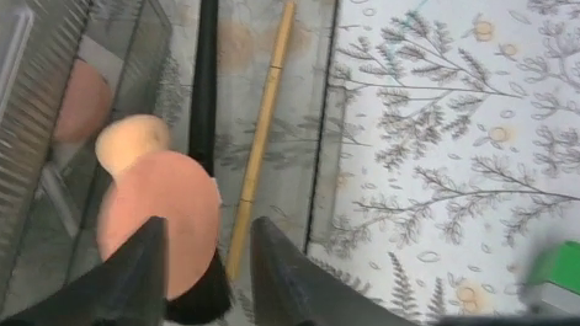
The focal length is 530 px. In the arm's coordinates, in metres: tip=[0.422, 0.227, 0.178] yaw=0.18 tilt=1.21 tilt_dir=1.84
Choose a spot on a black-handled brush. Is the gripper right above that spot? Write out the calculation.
Black-handled brush: pixel (200, 305)
Going straight down, the gripper lands at: (283, 288)
Offset right in the image: about -0.032 m
Offset up in the image: about -0.013 m
Image right, in the arm's axes = (cos(yaw), sin(yaw)) = (cos(0.18), sin(0.18)) = (0.984, 0.179)
Image up, in the arm's axes = (-sin(yaw), cos(yaw)) = (-0.179, 0.984)
Move = offset right * image right + offset up * image up = -0.032 * (0.984, 0.179) + (-0.013) * (-0.179, 0.984) = (-0.029, -0.019) m
Target = tip + move = (0.422, 0.227) + (-0.029, -0.019) = (0.393, 0.208) m
Length of the move = sqrt((-0.029)^2 + (-0.019)^2) = 0.035 m
Lined up (within 0.02 m)? 0.035 >= 0.02, so no
